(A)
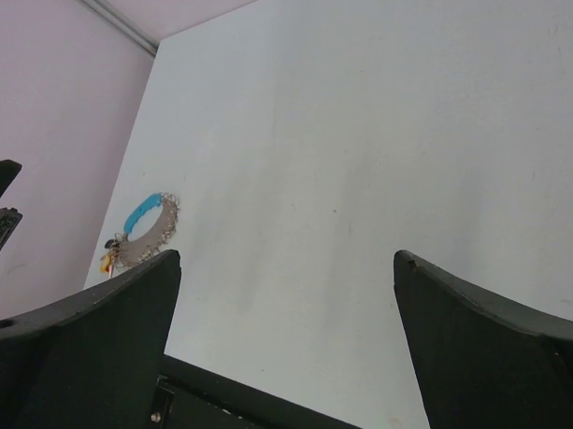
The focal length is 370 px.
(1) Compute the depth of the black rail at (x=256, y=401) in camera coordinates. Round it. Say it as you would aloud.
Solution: Forty-seven centimetres.
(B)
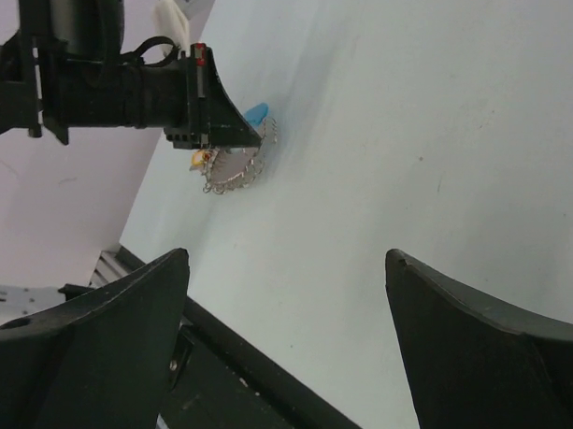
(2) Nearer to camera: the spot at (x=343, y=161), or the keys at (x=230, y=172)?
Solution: The spot at (x=343, y=161).
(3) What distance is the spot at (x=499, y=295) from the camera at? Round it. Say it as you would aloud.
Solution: Twenty-seven centimetres.
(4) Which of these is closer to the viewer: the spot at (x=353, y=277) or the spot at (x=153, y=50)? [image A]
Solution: The spot at (x=353, y=277).
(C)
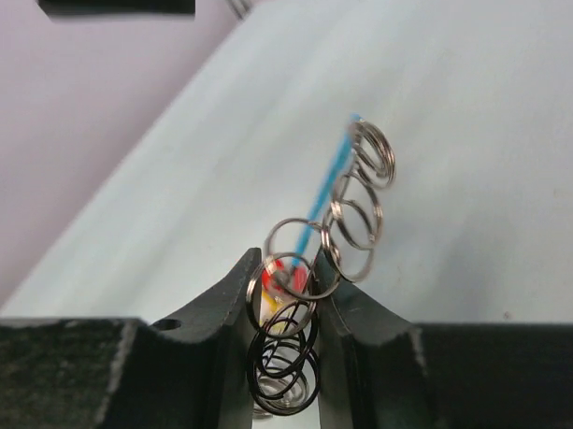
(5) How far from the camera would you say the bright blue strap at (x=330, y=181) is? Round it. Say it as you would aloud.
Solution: Thirty-two centimetres.
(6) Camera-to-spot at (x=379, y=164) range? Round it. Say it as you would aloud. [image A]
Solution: Forty-seven centimetres.
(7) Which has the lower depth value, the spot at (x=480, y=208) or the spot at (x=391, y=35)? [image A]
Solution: The spot at (x=480, y=208).
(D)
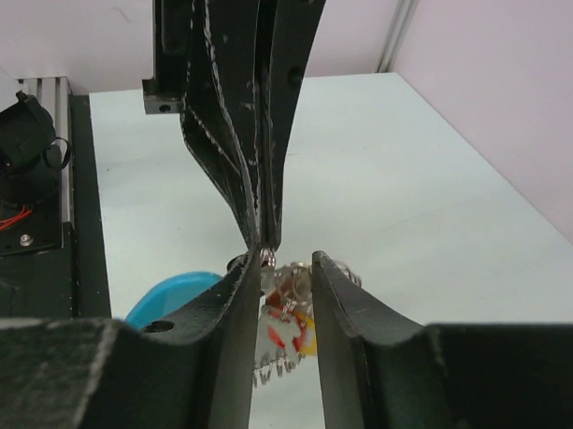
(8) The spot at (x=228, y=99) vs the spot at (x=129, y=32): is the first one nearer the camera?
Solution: Yes.
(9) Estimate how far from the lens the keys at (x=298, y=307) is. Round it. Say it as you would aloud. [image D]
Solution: Seventeen centimetres.
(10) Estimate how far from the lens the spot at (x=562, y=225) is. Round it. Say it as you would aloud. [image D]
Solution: Sixty-one centimetres.
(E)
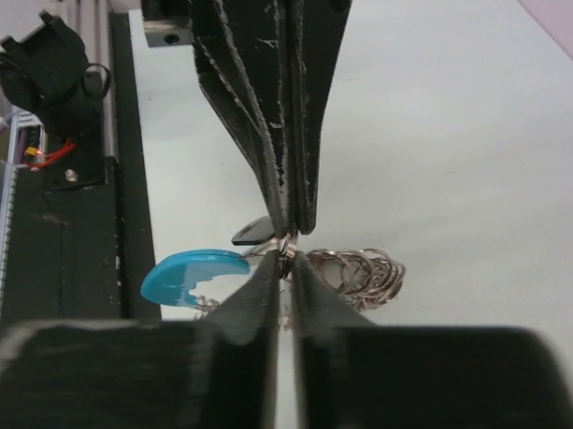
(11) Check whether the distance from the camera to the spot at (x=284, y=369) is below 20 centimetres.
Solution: Yes.
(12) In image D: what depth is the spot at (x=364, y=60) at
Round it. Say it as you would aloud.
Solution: Ninety-two centimetres.
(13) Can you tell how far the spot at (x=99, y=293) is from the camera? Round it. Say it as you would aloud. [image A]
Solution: Ten centimetres.
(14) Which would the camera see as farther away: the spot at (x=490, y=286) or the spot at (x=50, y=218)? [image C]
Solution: The spot at (x=50, y=218).
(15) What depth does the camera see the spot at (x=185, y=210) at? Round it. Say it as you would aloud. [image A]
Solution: Sixty-seven centimetres.
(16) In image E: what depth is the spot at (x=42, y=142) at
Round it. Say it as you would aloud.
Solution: Forty-seven centimetres.
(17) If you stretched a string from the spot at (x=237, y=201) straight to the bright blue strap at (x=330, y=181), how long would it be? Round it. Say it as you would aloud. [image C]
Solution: Eleven centimetres.
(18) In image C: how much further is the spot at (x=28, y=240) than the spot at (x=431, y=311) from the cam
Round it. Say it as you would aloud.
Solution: Thirty-five centimetres.
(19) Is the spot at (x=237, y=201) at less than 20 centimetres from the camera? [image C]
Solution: No.
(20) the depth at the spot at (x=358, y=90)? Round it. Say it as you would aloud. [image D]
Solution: Eighty-three centimetres.
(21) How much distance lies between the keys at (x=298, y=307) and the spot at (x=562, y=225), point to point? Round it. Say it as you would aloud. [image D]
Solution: Sixty-three centimetres.
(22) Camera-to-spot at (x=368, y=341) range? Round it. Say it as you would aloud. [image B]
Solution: Thirty-three centimetres.
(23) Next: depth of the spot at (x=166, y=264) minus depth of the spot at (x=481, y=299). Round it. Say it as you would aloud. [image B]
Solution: Three centimetres.
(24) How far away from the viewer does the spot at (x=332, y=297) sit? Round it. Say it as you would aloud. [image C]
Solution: Ten centimetres.
